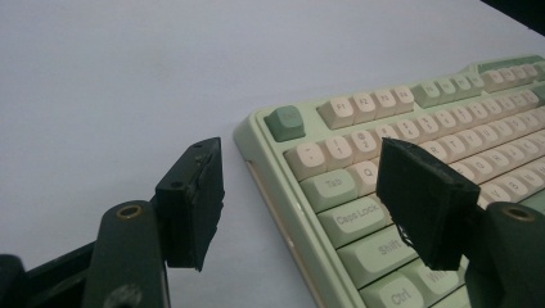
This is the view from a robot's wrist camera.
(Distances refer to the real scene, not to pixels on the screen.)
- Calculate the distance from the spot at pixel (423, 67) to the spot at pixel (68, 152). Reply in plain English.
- ~34.1 centimeters
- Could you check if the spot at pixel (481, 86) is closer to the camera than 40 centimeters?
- Yep
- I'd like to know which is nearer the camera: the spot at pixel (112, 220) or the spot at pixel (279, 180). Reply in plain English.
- The closer one is the spot at pixel (112, 220).
